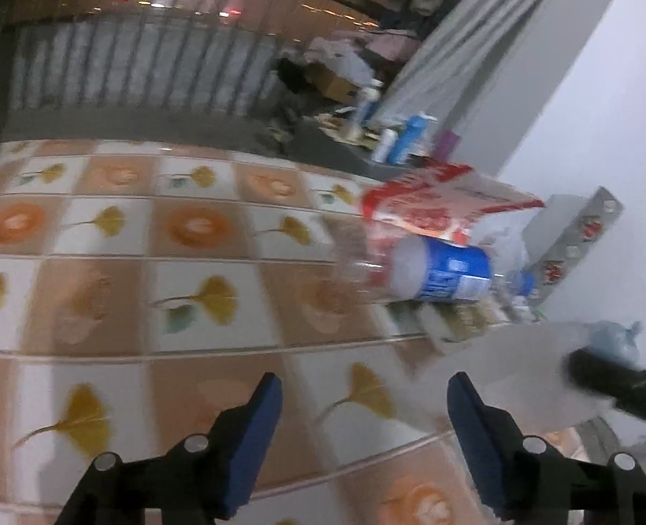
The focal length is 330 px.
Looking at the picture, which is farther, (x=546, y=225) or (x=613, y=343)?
(x=546, y=225)

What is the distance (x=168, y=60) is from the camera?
161.5 cm

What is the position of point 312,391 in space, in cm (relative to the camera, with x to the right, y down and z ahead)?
(-0.9, 8.9, 21.9)

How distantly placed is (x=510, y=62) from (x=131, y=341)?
1597 mm

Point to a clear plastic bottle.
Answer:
(430, 272)

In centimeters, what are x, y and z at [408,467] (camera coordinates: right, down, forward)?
(5.7, 14.2, 19.3)

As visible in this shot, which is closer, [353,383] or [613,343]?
[353,383]

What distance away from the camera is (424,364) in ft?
0.917

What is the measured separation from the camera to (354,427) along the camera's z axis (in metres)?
0.207

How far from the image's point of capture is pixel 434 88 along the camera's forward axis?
1.246m

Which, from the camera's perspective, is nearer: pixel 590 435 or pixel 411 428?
pixel 411 428

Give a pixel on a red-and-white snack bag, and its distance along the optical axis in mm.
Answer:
(436, 207), 349 mm

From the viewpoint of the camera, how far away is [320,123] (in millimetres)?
1056

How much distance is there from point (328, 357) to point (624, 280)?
5.459 feet

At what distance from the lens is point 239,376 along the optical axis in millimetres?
208

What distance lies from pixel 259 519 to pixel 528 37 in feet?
5.520

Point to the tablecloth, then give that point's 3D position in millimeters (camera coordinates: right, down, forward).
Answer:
(146, 315), at (-128, 34, 214)

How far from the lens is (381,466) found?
188 mm

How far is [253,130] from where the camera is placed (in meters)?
2.001

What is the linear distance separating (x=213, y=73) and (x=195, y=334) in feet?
6.998
